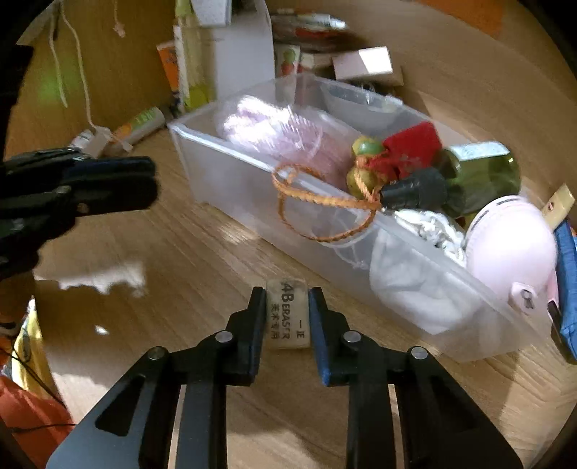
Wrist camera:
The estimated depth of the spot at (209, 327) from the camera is 12 cm.
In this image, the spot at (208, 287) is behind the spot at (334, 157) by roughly 3 cm.
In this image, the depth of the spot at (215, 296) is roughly 13 cm.
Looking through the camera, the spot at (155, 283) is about 13 cm away.
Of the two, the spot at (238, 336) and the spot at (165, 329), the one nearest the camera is the spot at (238, 336).
